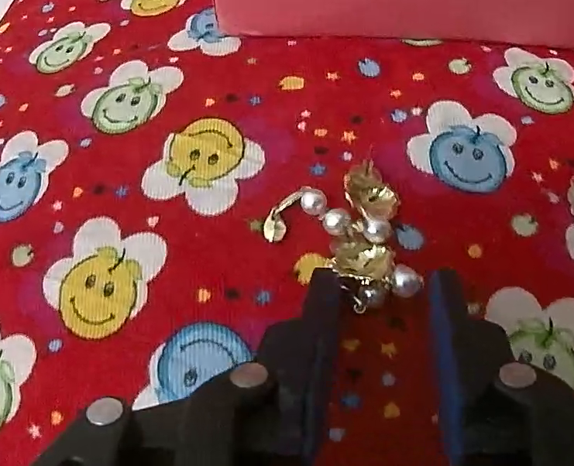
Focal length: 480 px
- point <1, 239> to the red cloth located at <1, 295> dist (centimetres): 2.1
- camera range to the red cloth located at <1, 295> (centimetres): 13.6
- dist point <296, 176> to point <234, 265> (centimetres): 3.5
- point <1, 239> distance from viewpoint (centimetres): 14.6
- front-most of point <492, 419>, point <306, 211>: point <492, 419>
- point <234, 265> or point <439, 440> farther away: point <234, 265>
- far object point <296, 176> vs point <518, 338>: point <296, 176>
